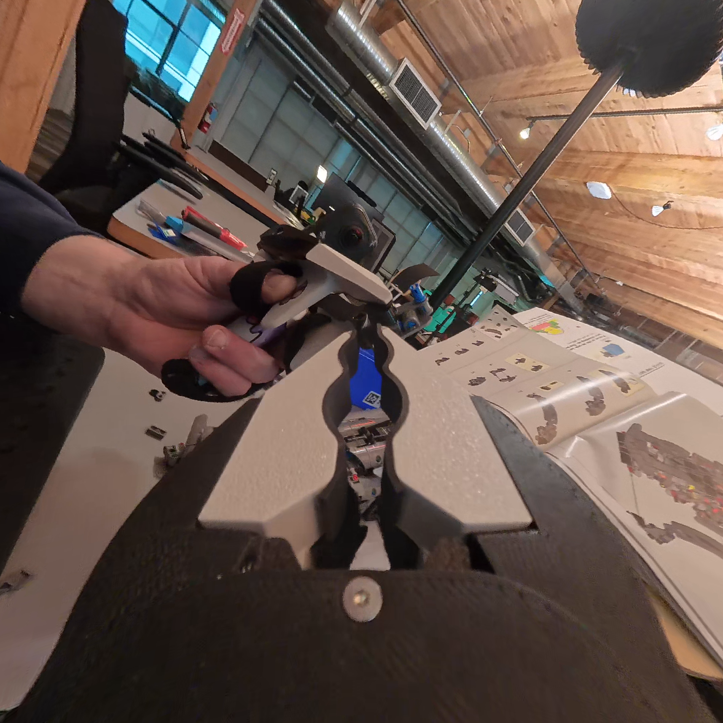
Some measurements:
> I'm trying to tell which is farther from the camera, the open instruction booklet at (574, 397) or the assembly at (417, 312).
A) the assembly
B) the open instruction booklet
B)
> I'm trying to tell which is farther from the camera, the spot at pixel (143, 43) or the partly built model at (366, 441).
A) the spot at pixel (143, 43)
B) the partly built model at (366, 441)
A)
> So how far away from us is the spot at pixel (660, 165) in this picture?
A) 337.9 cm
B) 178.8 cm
A)
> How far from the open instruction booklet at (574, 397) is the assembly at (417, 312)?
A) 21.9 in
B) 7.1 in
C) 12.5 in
C)
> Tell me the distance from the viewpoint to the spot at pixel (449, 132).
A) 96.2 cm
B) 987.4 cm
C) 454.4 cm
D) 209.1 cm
C)
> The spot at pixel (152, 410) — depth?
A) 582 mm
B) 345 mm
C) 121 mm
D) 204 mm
B)
